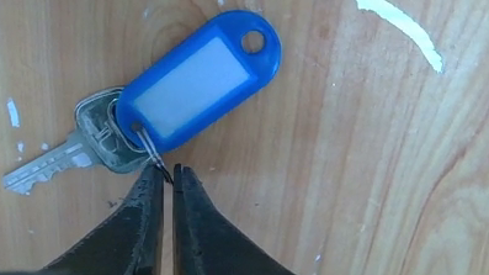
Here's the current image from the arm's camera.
### If the robot clears objects from right to left in the image, which does it pick first, the silver key seen at (96, 144) or the blue key seen at (208, 74)?
The blue key

### If a card slides sideways across the lens and the silver key seen at (96, 144) is still visible after the blue key seen at (208, 74) is hidden, which side did the card come from, right or left?
Right

